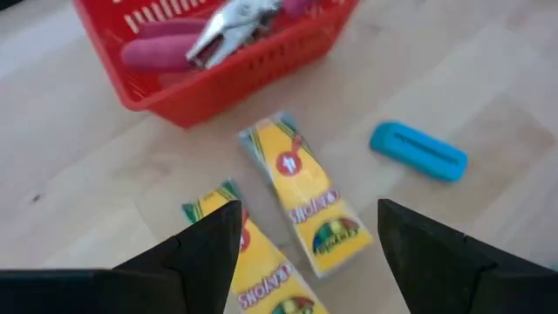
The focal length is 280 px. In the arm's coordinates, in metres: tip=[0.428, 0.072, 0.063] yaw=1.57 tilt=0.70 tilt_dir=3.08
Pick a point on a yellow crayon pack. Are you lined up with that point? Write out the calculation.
Yellow crayon pack: at (332, 232)
Where the gripper would land, going straight down: (296, 225)
Offset right in the image ≈ 0.019 m
Offset up in the image ≈ -0.004 m
Image right, in the arm's axes = (cos(yaw), sin(yaw)) = (cos(1.57), sin(1.57)) = (0.001, 1.000)
Image up, in the arm's axes = (-sin(yaw), cos(yaw)) = (-1.000, 0.001)
Move = offset right × image right + offset up × image up = 0.019 × (0.001, 1.000) + (-0.004) × (-1.000, 0.001) = (0.004, 0.019) m
Goal = tip + move = (0.428, 0.072) + (0.004, 0.019) = (0.432, 0.091) m
Length of the move = √(0.004² + 0.019²) = 0.019 m
Lined up (within 0.02 m)? 0.019 < 0.02, so yes
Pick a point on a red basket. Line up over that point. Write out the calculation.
Red basket: at (187, 100)
Where the gripper would land, going straight down: (296, 225)
Offset right in the image ≈ -0.062 m
Offset up in the image ≈ 0.066 m
Image right, in the arm's axes = (cos(yaw), sin(yaw)) = (cos(1.57), sin(1.57)) = (0.001, 1.000)
Image up, in the arm's axes = (-sin(yaw), cos(yaw)) = (-1.000, 0.001)
Move = offset right × image right + offset up × image up = -0.062 × (0.001, 1.000) + 0.066 × (-1.000, 0.001) = (-0.066, -0.062) m
Goal = tip + move = (0.428, 0.072) + (-0.066, -0.062) = (0.362, 0.010) m
Length of the move = √((-0.066)² + (-0.062)²) = 0.091 m
Lined up before the move (within 0.02 m)? 0.091 ≥ 0.02, so no
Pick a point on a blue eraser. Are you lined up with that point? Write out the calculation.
Blue eraser: at (429, 155)
Where the gripper would land, going straight down: (296, 225)
Offset right in the image ≈ 0.084 m
Offset up in the image ≈ 0.043 m
Image right, in the arm's axes = (cos(yaw), sin(yaw)) = (cos(1.57), sin(1.57)) = (0.001, 1.000)
Image up, in the arm's axes = (-sin(yaw), cos(yaw)) = (-1.000, 0.001)
Move = offset right × image right + offset up × image up = 0.084 × (0.001, 1.000) + 0.043 × (-1.000, 0.001) = (-0.043, 0.084) m
Goal = tip + move = (0.428, 0.072) + (-0.043, 0.084) = (0.385, 0.156) m
Length of the move = √((-0.043)² + 0.084²) = 0.094 m
Lined up (within 0.02 m)? 0.094 ≥ 0.02, so no
